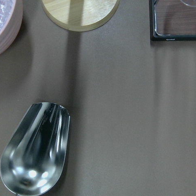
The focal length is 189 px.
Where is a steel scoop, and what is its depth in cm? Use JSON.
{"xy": [37, 149], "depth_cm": 30.6}
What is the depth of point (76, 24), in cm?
34.3
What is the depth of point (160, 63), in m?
0.346
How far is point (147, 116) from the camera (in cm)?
33.9
